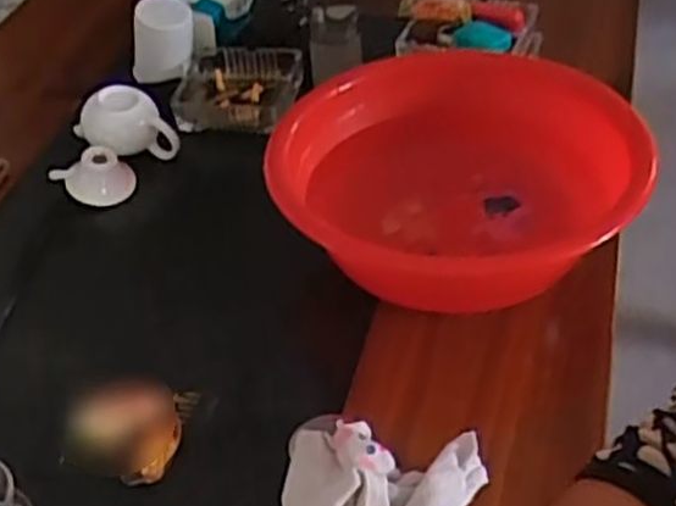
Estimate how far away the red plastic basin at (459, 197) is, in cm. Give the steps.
Edges: (263, 182), (655, 182)
Physical size ≈ 33.7 cm
Size in the image = 655 − 263 = 392 px
Focal length ≈ 890 px
Distance = focal length × physical size ÷ size in the image = 890 × 33.7 ÷ 392 = 76.5 cm
